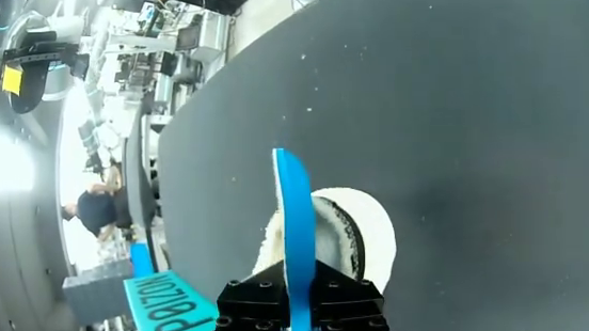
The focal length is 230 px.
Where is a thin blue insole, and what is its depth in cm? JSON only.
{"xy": [292, 230], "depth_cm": 8.7}
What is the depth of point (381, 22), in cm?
12.9
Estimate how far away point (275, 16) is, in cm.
130.0
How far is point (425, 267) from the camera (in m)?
0.122
